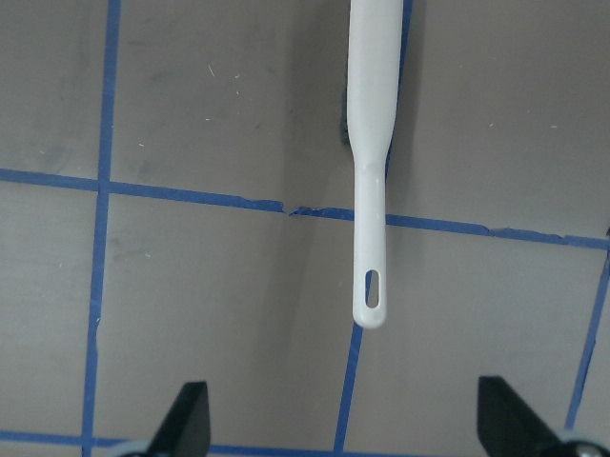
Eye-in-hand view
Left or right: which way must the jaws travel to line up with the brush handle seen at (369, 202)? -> Going by the photo, right.
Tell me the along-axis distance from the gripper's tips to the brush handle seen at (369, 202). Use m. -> Approx. 0.175 meters.
